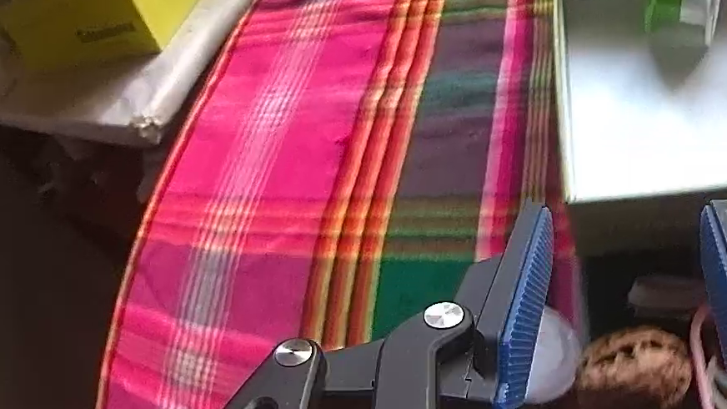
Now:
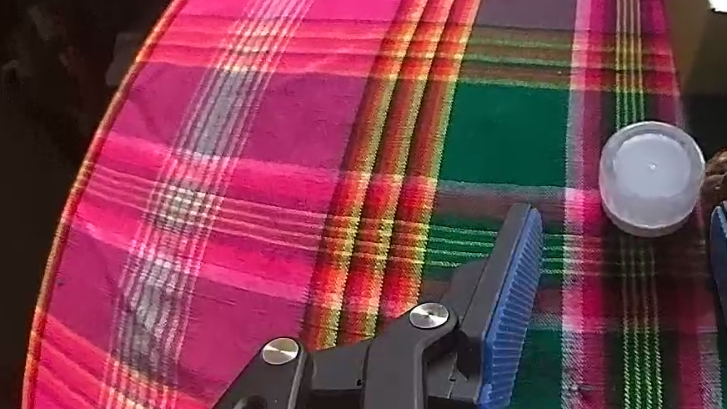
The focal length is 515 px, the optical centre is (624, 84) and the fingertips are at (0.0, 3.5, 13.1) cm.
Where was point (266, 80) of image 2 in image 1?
[236, 260]
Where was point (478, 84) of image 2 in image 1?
[399, 260]
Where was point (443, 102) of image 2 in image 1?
[371, 279]
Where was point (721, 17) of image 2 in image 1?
[577, 207]
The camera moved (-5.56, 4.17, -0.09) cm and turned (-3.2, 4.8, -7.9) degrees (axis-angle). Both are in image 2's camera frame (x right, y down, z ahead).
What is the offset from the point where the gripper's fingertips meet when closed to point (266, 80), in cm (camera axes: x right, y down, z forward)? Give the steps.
Match in image 1: (236, 260)
Lens distortion: too large to triangulate
Depth by eye: about 14.8 cm
Right of the camera: about -12.5 cm
Down from the camera: about -0.2 cm
From the fingertips = (right, down, depth) - fingertips = (-12.5, -0.2, 14.8) - (0.0, 3.5, 13.1) = (-12.5, -3.7, 1.7) cm
If I closed now, would that point be between the fingertips? no
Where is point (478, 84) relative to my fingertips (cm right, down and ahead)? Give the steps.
Match in image 1: (399, 260)
Lens distortion: too large to triangulate
Depth by eye: about 16.2 cm
Right of the camera = (x - centre x) * depth / focal length = (478 - 624) * 16.2 / 515 = -4.6 cm
Down from the camera = (y - centre y) * depth / focal length = (84 - 84) * 16.2 / 515 = 0.0 cm
From the fingertips = (right, down, depth) - fingertips = (-4.6, 0.0, 16.2) - (0.0, 3.5, 13.1) = (-4.6, -3.5, 3.1) cm
If I closed now, would that point be between the fingertips? no
